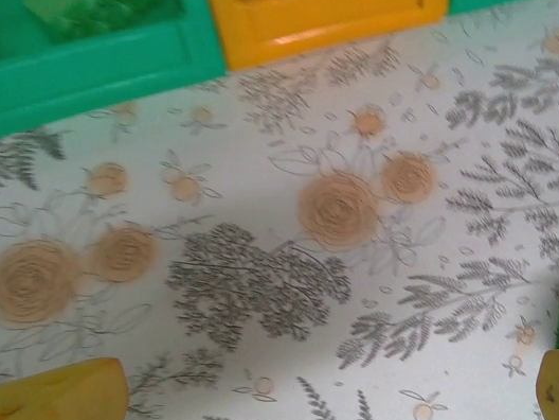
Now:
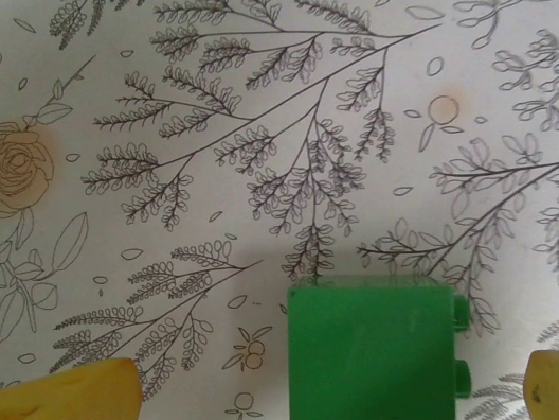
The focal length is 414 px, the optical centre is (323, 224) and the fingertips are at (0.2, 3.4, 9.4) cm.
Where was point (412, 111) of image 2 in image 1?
out of view
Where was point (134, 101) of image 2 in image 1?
[485, 169]
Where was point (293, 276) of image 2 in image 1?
[557, 296]
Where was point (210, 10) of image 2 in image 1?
[534, 141]
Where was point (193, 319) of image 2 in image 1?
[494, 301]
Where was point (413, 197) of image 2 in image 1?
out of view
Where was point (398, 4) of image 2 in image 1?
out of view
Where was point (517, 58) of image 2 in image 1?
out of view
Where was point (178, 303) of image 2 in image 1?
[487, 289]
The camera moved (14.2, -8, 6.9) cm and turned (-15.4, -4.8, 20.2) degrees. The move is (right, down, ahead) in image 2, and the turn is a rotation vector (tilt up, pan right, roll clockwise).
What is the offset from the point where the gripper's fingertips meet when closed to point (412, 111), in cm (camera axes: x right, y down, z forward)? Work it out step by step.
Same point in image 1: out of view, so can't triangulate
Depth ≈ 12.7 cm
Right of the camera = (x − centre x) × depth / focal length = (412 − 323) × 12.7 / 414 = 2.7 cm
Down from the camera = (y − centre y) × depth / focal length = (111 − 224) × 12.7 / 414 = -3.5 cm
From the fingertips = (right, down, depth) − fingertips = (2.7, -3.5, 12.7) − (0.2, 3.4, 9.4) = (2.5, -6.9, 3.3) cm
Would the fingertips close on that exact spot? no
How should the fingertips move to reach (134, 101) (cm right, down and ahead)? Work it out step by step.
Same point in image 1: (485, 169)
Lens distortion: small
With the camera's turn undone = (485, 169) rotated by (15.4, 4.8, -20.2) degrees = (490, -23)
Disparity in x = 490 − 134 = 356 px
Pixels from centre = 490 − 323 = 167 px
Depth = (focal length × move right − pixels from centre × move ahead) / disparity = (414 × 14.2 − 167 × 6.9) / 356 = (5878.8 − 1152.3) / 356 = 4726.5 / 356 = 13.3 cm
Right of the camera = (x − centre x) × depth / focal length = (134 − 323) × 13.3 / 414 = -6.1 cm
Down from the camera = (y − centre y) × depth / focal length = (101 − 224) × 13.3 / 414 = -4.0 cm
From the fingertips = (right, down, depth) − fingertips = (-6.1, -4.0, 13.3) − (0.2, 3.4, 9.4) = (-6.3, -7.4, 3.9) cm
Would the fingertips close on that exact spot? no
